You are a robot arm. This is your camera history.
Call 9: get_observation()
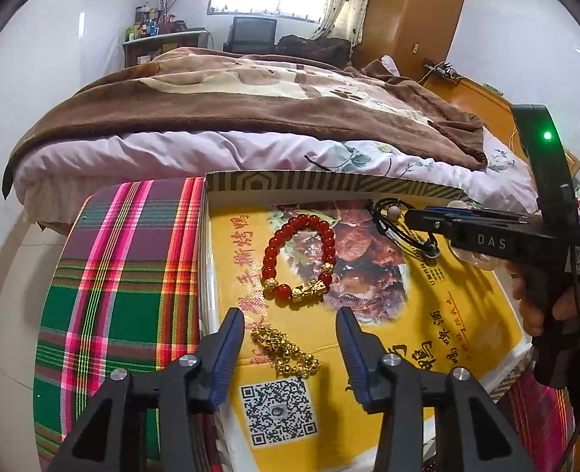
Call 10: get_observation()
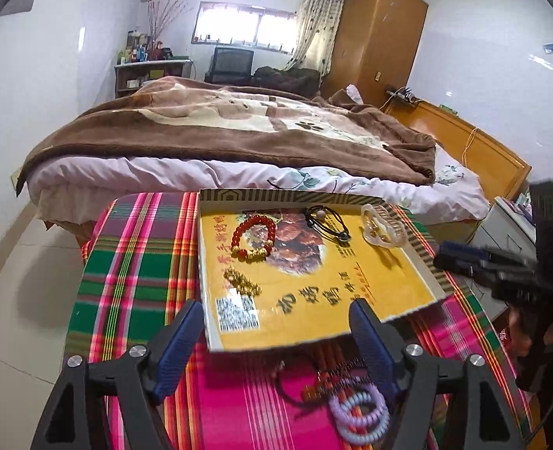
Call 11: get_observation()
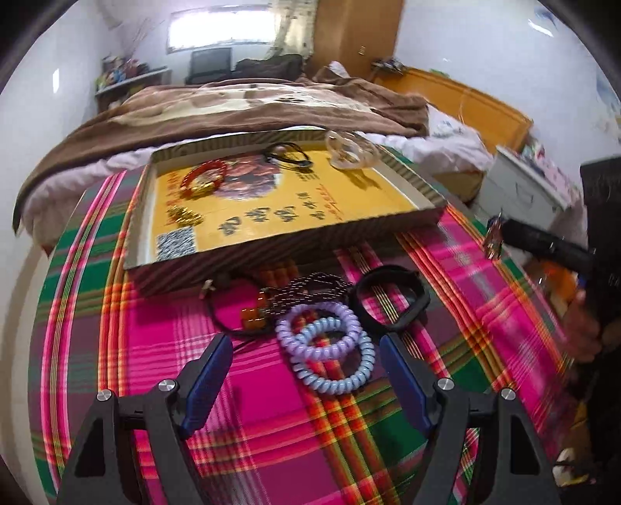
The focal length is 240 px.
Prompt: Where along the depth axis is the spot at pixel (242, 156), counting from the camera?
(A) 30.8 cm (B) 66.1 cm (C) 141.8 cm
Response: (A)

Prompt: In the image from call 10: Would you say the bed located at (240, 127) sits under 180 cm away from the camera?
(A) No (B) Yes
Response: (B)

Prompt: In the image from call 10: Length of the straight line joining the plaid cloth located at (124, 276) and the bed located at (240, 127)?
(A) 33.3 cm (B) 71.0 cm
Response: (B)

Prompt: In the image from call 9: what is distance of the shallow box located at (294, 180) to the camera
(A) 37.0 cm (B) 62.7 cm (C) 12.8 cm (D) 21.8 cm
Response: (D)

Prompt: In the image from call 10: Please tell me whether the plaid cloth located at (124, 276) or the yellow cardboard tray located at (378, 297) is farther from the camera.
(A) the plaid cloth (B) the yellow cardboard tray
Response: (B)

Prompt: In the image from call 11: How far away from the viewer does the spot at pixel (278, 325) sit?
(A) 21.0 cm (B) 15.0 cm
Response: (B)

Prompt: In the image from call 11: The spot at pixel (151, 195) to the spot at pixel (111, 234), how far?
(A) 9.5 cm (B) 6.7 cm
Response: (B)

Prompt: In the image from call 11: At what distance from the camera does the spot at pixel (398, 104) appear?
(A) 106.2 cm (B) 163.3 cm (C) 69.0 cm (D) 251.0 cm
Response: (A)

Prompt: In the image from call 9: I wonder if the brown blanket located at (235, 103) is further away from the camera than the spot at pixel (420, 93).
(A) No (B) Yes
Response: (A)

